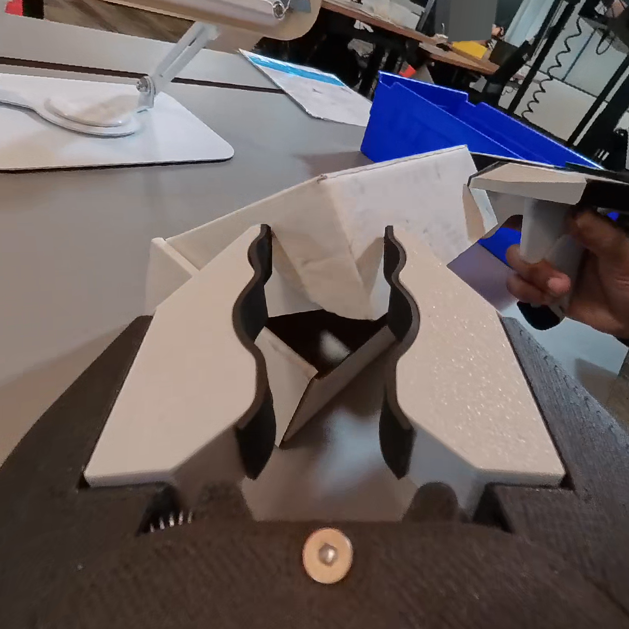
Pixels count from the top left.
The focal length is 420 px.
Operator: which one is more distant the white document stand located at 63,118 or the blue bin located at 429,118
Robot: the blue bin
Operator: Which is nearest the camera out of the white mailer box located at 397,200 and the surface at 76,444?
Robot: the surface at 76,444
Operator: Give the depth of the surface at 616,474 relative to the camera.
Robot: 6.4 cm
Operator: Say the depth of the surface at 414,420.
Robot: 7.2 cm
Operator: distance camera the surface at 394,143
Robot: 50.3 cm
